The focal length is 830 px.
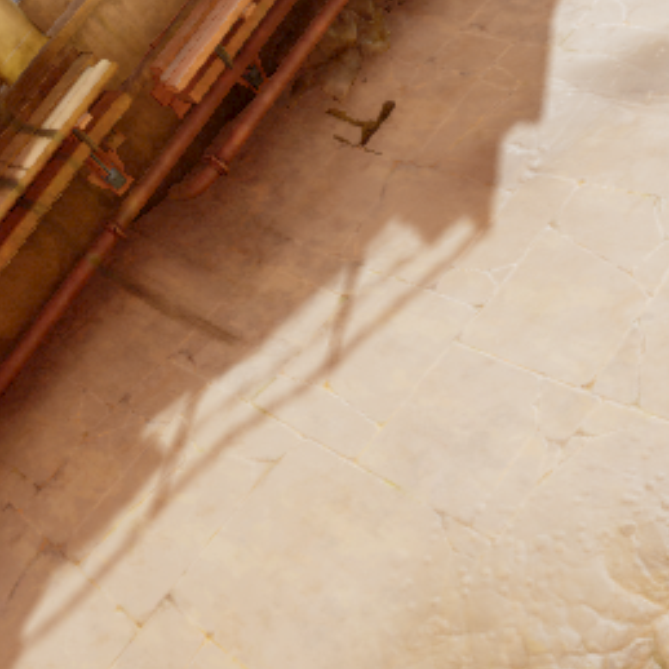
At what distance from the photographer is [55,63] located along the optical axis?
678 cm

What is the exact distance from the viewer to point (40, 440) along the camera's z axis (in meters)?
6.65

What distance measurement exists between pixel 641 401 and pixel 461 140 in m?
3.15

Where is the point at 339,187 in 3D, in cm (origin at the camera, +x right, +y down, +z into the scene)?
(6, -129, 744)

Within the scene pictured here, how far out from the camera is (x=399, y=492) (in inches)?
204

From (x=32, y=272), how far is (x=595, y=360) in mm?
4650

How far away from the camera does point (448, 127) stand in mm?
7318

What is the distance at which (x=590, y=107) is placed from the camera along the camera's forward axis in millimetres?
6813

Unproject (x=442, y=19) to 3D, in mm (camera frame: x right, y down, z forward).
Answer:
(1070, -3050, 8182)

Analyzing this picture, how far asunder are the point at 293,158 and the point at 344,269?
152 centimetres

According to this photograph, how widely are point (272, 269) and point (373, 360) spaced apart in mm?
1523

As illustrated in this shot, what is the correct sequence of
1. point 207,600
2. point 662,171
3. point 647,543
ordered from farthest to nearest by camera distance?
point 662,171
point 207,600
point 647,543

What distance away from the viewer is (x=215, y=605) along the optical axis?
5.13 metres

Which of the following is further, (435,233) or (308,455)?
(435,233)

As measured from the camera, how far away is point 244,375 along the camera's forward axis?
637 centimetres

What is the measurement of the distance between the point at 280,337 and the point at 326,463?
4.45 ft

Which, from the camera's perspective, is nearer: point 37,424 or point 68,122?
point 68,122

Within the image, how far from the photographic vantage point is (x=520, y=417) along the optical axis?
5180 mm

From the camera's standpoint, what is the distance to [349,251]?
6.87m

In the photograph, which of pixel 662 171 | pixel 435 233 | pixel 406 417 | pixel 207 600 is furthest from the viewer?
pixel 435 233

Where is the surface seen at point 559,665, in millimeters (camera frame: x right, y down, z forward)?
(1116, 1642, 3987)

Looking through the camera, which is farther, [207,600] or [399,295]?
[399,295]

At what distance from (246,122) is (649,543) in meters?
5.15
